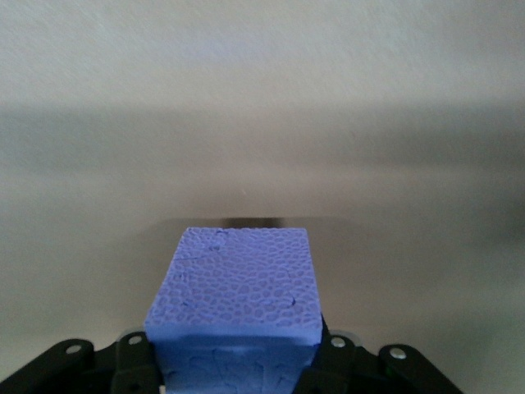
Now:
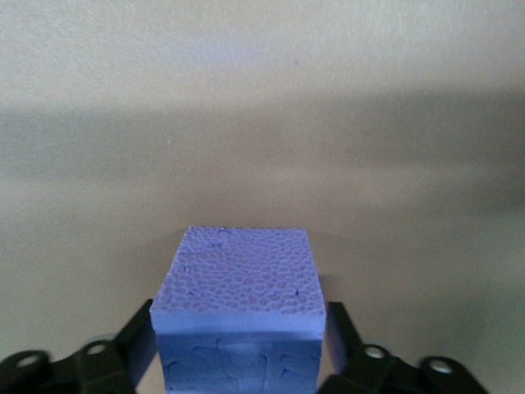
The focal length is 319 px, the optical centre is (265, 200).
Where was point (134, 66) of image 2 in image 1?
[220, 129]
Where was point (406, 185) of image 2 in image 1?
[433, 225]
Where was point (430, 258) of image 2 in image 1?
[449, 285]
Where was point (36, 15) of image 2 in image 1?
[146, 89]
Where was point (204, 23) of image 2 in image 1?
[281, 98]
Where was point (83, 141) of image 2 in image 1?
[170, 186]
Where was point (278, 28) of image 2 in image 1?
[339, 103]
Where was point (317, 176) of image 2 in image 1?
[361, 218]
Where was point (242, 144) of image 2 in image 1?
[302, 191]
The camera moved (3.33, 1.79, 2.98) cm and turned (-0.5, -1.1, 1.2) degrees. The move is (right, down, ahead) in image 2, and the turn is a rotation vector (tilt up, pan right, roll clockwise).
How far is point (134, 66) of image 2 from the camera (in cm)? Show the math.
Match in image 1: (220, 129)
Lens distortion: small
With the camera's turn undone = (220, 129) rotated by (0.5, 1.1, -1.2) degrees = (225, 127)
Parallax in x = 225 - 134 = 91 px
Pixels from centre = 225 - 265 = -40 px
Depth = (focal length * move right - pixels from centre * move ahead) / parallax = (319 * 3.33 - (-40) * 2.98) / 91 = (1062.27 - (-119.2)) / 91 = 1181.47 / 91 = 13.0 cm
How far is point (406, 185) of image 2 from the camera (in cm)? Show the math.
Match in image 1: (433, 225)
Lens distortion: small
With the camera's turn undone = (433, 225) rotated by (0.5, 1.1, -1.2) degrees = (441, 219)
Parallax in x = 441 - 406 = 35 px
Pixels from centre = 441 - 265 = 176 px
Depth = (focal length * move right - pixels from centre * move ahead) / parallax = (319 * 3.33 - 176 * 2.98) / 35 = (1062.27 - 524.48) / 35 = 537.79 / 35 = 15.4 cm
